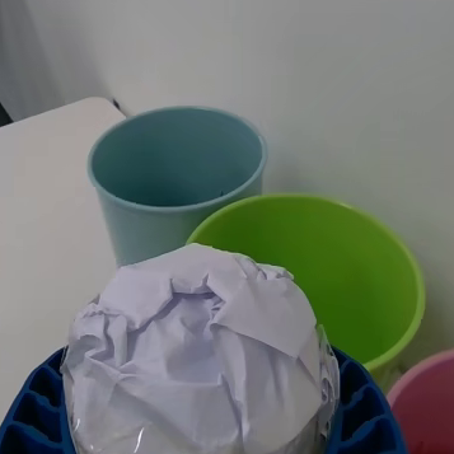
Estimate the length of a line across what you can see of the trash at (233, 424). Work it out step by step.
Real size ≈ 5.3 cm
Opposite edges: (68, 424), (331, 424)
Apparent size = 331 − 68 = 263 px
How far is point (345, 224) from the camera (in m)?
0.400
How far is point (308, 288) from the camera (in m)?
0.459
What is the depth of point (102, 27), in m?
0.929
